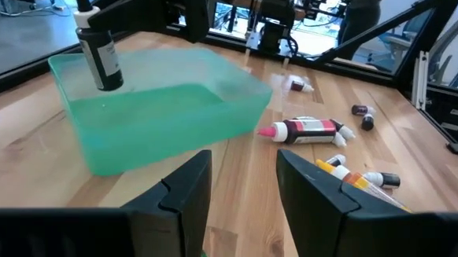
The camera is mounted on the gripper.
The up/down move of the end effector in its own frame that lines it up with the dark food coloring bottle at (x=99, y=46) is 0.03 metres up.
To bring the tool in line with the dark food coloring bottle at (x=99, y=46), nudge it left.
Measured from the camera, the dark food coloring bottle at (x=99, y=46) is 0.28 metres away.
